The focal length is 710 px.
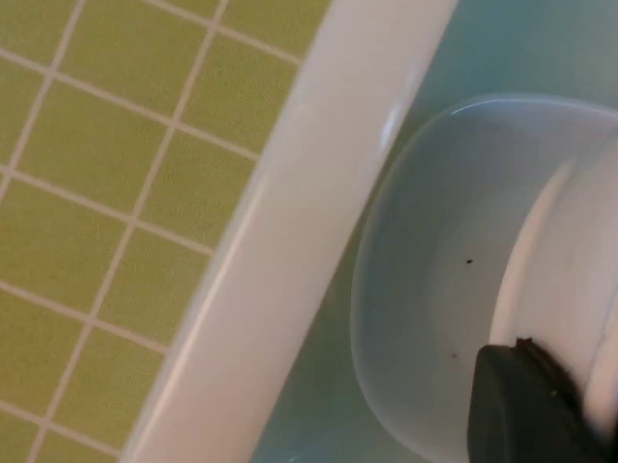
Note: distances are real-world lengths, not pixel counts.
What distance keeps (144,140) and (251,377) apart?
0.132 meters

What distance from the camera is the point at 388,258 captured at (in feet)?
0.812

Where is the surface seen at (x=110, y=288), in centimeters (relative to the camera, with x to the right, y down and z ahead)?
(-6.9, 2.0, 24.4)

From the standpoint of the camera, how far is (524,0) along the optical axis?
0.263m

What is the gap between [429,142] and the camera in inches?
9.79

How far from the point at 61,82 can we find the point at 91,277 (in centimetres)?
6.8

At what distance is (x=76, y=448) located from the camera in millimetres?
243

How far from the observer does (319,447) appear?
0.253 metres

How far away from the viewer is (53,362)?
0.243 metres

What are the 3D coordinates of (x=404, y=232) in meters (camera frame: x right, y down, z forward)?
(0.033, 0.000, 0.248)

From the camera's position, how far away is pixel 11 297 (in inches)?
9.53

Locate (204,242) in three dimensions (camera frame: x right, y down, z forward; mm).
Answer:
(-36, 4, 245)

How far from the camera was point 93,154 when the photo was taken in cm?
24.4

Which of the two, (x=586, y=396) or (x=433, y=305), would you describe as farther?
(x=433, y=305)

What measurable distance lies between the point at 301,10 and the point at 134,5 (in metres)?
0.058

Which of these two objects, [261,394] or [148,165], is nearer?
[261,394]

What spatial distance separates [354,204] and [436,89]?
0.129 metres

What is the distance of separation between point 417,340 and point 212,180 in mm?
91

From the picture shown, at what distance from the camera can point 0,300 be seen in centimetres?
24.2

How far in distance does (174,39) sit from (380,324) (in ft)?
0.401

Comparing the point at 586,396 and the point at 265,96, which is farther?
the point at 265,96
